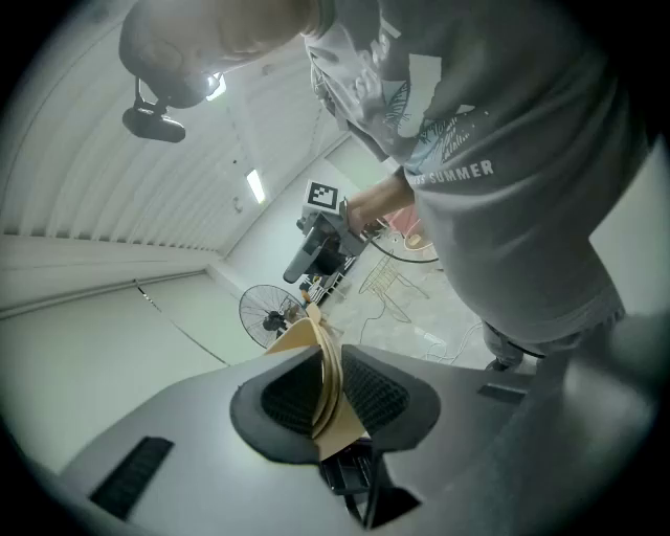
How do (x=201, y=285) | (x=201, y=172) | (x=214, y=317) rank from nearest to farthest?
(x=201, y=172) < (x=214, y=317) < (x=201, y=285)

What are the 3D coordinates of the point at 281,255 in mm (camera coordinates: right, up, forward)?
(-1251, 280, 3632)

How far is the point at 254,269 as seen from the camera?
351.5 centimetres

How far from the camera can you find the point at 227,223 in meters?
2.826

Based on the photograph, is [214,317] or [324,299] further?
[324,299]

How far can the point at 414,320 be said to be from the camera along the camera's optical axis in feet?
4.441

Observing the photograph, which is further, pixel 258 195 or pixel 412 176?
pixel 258 195

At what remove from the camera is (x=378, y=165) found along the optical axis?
13.976ft

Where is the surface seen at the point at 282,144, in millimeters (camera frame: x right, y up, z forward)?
(-976, 2328, 2463)

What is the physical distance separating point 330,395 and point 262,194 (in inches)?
124.80

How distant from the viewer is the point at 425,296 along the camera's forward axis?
4.685 ft

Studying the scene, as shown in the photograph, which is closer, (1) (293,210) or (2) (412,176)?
(2) (412,176)

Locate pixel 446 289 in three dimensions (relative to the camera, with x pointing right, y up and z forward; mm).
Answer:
(1040, -201, 1269)

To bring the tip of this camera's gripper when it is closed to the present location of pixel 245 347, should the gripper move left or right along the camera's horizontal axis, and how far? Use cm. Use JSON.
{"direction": "left", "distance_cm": 119.5}

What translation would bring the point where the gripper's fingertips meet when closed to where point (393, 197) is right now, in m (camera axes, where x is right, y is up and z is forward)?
(0.110, 0.194, 0.179)

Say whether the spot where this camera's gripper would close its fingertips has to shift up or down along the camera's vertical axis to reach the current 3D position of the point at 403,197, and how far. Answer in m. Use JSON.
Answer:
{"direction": "up", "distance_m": 0.197}

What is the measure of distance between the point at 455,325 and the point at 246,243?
161.94 inches

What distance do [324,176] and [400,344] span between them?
427.8 cm

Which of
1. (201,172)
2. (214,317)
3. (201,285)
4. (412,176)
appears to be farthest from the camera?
(201,285)

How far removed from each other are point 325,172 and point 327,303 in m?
3.490

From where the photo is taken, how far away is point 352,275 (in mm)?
3335

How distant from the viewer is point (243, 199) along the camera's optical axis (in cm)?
272.2

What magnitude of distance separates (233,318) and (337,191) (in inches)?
105.60

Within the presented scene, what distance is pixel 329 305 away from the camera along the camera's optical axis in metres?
3.220

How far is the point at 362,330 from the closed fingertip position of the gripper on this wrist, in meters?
1.938

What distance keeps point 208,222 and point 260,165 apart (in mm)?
1359

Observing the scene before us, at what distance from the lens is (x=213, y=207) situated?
2.104 metres
